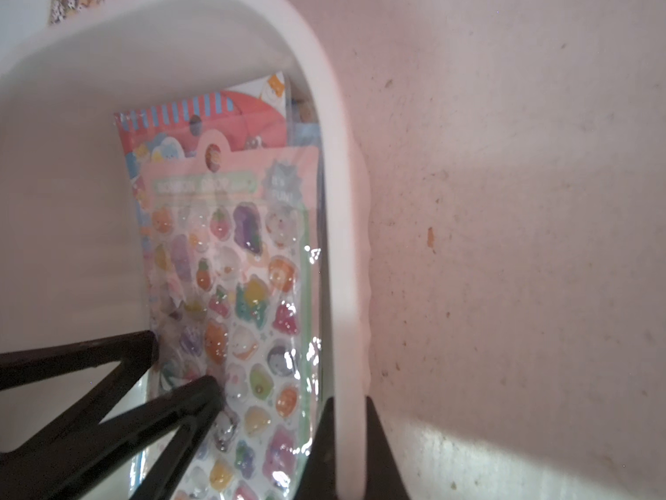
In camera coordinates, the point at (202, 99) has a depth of 11.3 centimeters.
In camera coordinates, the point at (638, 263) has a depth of 8.9 centimeters.
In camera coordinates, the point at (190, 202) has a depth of 12.3 centimeters.
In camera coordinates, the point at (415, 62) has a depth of 11.6 centimeters.
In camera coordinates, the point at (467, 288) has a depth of 11.0 centimeters.
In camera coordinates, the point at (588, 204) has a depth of 9.4 centimeters.
